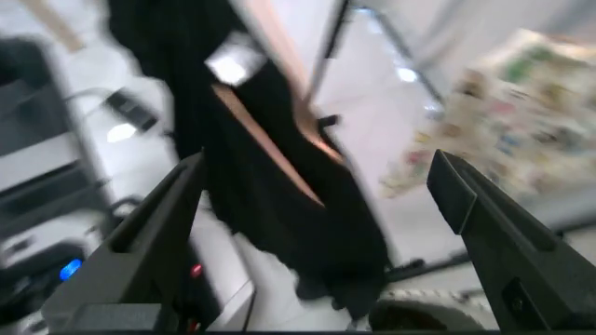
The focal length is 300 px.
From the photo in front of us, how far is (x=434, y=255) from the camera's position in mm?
1241

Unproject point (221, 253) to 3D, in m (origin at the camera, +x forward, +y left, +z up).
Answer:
(0.860, 0.212, -0.242)

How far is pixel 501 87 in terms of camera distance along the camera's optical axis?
1.191 feet

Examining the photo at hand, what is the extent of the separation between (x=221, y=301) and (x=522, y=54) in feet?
2.684

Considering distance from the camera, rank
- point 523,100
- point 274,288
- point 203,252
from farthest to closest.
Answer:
point 274,288
point 203,252
point 523,100

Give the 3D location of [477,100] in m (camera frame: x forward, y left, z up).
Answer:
(0.388, -0.236, 0.088)

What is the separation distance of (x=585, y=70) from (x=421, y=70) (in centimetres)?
138.9

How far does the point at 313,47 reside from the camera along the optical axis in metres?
1.648

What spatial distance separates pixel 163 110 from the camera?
1.313 meters

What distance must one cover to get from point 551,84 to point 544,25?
1027 millimetres

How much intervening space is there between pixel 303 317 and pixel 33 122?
952mm

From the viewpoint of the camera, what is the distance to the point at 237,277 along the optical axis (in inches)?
33.00

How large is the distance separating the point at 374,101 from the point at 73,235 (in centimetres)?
142.6

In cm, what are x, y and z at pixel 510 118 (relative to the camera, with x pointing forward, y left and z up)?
(42.4, -30.6, 7.1)

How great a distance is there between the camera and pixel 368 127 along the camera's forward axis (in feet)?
4.839

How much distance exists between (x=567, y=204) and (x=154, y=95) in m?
1.732

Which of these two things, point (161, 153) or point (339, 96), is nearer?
point (161, 153)

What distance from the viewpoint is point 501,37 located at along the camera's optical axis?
124.8 cm

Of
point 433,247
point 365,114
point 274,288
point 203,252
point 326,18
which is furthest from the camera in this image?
point 326,18

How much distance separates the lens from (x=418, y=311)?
97.3 centimetres

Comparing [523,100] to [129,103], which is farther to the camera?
[129,103]

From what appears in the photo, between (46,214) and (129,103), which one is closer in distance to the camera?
(46,214)

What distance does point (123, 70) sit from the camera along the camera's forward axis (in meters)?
1.372
